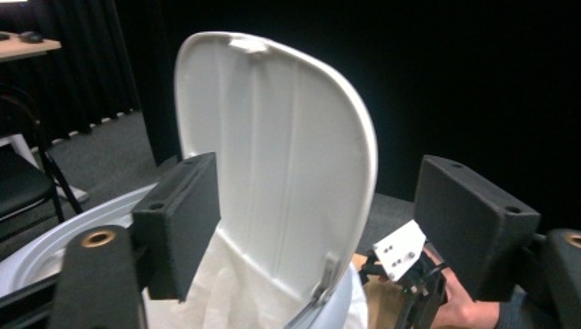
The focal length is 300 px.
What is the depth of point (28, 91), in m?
1.578
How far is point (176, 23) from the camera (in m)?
1.149
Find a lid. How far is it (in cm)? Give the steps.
Location: (273, 111)
Endpoints: (226, 33), (343, 272)
Size in pixels = √((343 - 226)² + (272 - 33)²) = 266 px
Real size ≈ 14.5 cm
Distance from the camera = focal length · real size / size in pixels = 300 · 14.5 / 266 = 16.4 cm
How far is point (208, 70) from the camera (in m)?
0.189
